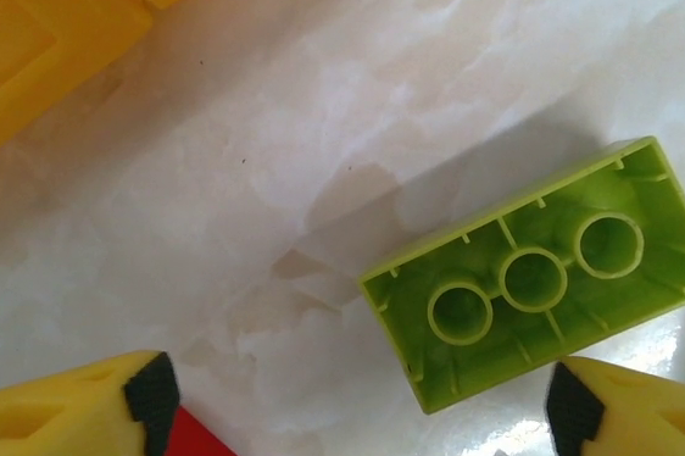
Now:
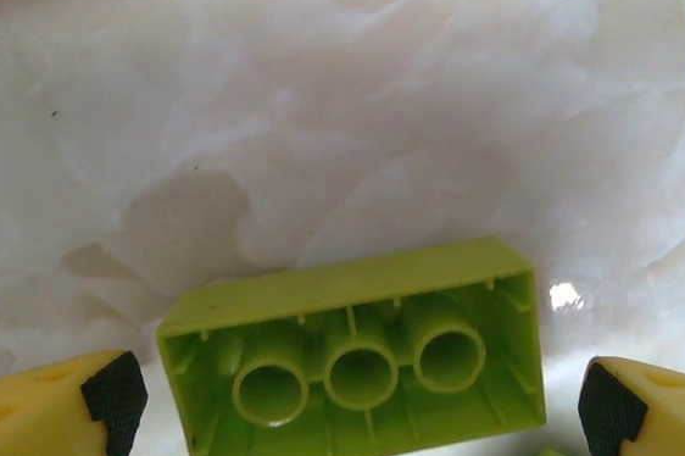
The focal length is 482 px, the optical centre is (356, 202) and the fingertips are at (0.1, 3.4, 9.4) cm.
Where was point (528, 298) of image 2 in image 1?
[662, 167]
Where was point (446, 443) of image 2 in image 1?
[636, 324]
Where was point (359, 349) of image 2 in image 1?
[523, 255]
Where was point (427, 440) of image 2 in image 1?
[616, 327]
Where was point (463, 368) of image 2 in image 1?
[626, 253]
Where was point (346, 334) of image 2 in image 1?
[508, 248]
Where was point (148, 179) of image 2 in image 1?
[317, 188]
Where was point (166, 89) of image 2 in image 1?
[314, 116]
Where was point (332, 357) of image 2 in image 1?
[502, 268]
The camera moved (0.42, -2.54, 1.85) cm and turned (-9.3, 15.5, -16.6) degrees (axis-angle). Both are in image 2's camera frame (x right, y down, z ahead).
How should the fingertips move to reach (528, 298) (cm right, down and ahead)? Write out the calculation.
In image 1: (662, 167)
Lens distortion: small
Without the rotation = (662, 167) rotated by (9.3, -15.5, 16.6) degrees = (514, 159)
Disparity in y = 159 − 298 = -139 px
Pixels from centre = 159 − 202 = -43 px
Depth = (focal length × move down − pixels from centre × move ahead) ÷ disparity = (482 × (-2.54) − (-43) × 1.85) ÷ (-139) = (-1224.28 − (-79.55)) ÷ (-139) = -1144.73 ÷ (-139) = 8.2 cm
Right of the camera = (x − centre x) × depth ÷ focal length = (528 − 356) × 8.2 ÷ 482 = 2.9 cm
Down from the camera = (y − centre y) × depth ÷ focal length = (298 − 202) × 8.2 ÷ 482 = 1.6 cm
From the fingertips = (right, down, depth) − fingertips = (2.9, 1.6, 8.2) − (0.1, 3.4, 9.4) = (2.8, -1.8, -1.2) cm
If I closed now, would that point be between the fingertips? no
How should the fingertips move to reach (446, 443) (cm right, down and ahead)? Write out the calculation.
In image 1: (636, 324)
Lens distortion: small
Without the rotation = (636, 324) rotated by (9.3, -15.5, 16.6) degrees = (449, 284)
Disparity in y = 284 − 443 = -159 px
Pixels from centre = 284 − 202 = 82 px
Depth = (focal length × move down − pixels from centre × move ahead) ÷ disparity = (482 × (-2.54) − 82 × 1.85) ÷ (-159) = (-1224.28 − 151.7) ÷ (-159) = -1375.98 ÷ (-159) = 8.7 cm
Right of the camera = (x − centre x) × depth ÷ focal length = (446 − 356) × 8.7 ÷ 482 = 1.6 cm
Down from the camera = (y − centre y) × depth ÷ focal length = (443 − 202) × 8.7 ÷ 482 = 4.3 cm
From the fingertips = (right, down, depth) − fingertips = (1.6, 4.3, 8.7) − (0.1, 3.4, 9.4) = (1.5, 0.9, -0.7) cm
If I closed now, would that point be between the fingertips? yes
